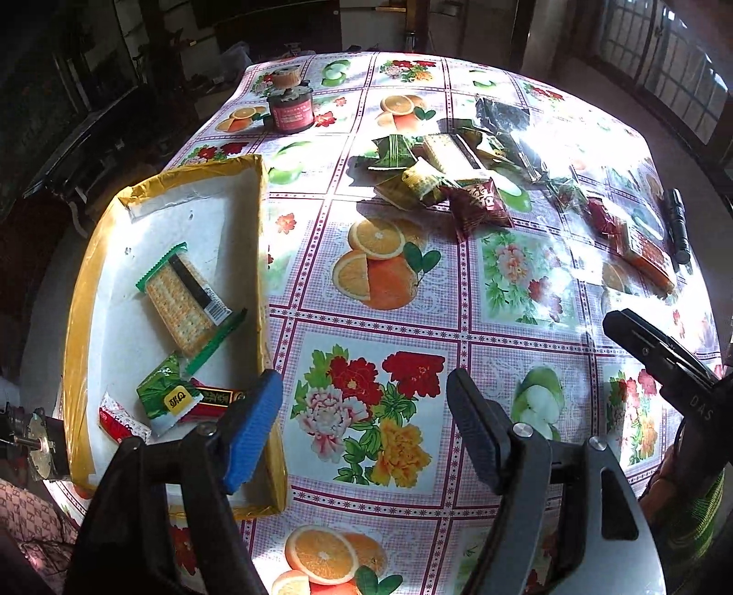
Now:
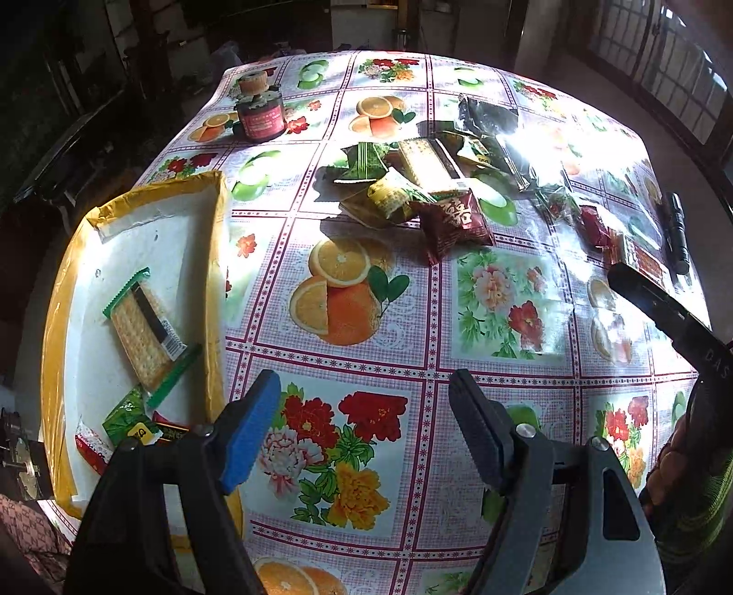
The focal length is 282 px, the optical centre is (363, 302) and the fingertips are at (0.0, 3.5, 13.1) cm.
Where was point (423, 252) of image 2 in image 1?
[452, 230]
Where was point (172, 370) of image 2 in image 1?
[214, 336]
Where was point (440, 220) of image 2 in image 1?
[467, 203]
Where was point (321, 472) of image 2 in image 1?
[366, 429]
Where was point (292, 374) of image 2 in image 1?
[337, 336]
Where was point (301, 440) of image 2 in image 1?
[346, 399]
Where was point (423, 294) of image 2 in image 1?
[454, 267]
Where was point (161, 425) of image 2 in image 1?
[201, 389]
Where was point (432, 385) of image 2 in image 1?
[466, 346]
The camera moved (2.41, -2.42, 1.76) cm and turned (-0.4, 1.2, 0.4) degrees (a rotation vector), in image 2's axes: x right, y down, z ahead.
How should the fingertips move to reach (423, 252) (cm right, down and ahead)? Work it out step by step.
Match in image 1: (452, 230)
Lens distortion: too large to triangulate
Estimated depth ≈ 21.6 cm
Right of the camera = (x − centre x) × depth ÷ focal length = (423 − 363) × 21.6 ÷ 282 = 4.6 cm
Down from the camera = (y − centre y) × depth ÷ focal length = (252 − 302) × 21.6 ÷ 282 = -3.8 cm
Offset = (right, down, depth) − fingertips = (4.6, -3.8, 21.6) − (0.0, 3.5, 13.1) = (4.6, -7.3, 8.5) cm
Would closing now pinch that exact spot? no
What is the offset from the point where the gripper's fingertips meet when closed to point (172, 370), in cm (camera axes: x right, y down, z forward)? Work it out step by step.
Match in image 1: (214, 336)
Lens distortion: too large to triangulate
Estimated depth ≈ 15.7 cm
Right of the camera ≈ -13.1 cm
Down from the camera ≈ 4.7 cm
Offset = (right, down, depth) − fingertips = (-13.1, 4.7, 15.7) − (0.0, 3.5, 13.1) = (-13.1, 1.2, 2.6) cm
Would closing now pinch that exact spot? no
